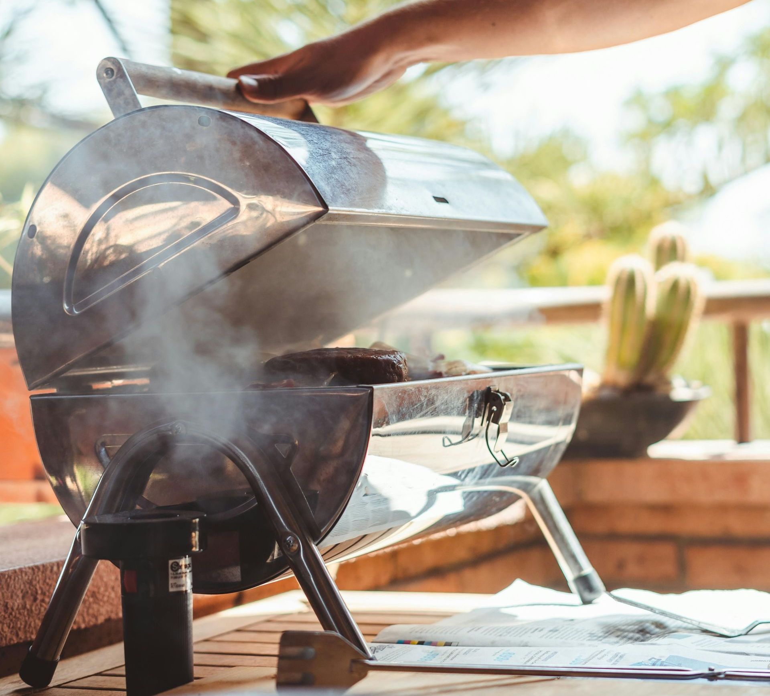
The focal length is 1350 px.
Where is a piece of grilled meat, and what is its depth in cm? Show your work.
Location: (339, 366)
Opposite edges: (264, 368), (406, 366)
Size in pixels = √((406 − 264)² + (368 − 366)²) = 142 px
Actual size ≈ 10.5 cm
Distance from the camera = focal length × actual size ÷ size in pixels = 1350 × 10.5 ÷ 142 = 99.8 cm
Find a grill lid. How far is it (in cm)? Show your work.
Location: (240, 240)
Opposite edges: (16, 279), (524, 194)
Size in pixels = √((524 − 16)² + (279 − 194)²) = 515 px
Actual size ≈ 37.9 cm
Distance from the camera = focal length × actual size ÷ size in pixels = 1350 × 37.9 ÷ 515 = 99.3 cm
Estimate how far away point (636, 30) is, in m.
1.163
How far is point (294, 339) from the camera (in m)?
1.236
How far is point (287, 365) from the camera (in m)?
1.022
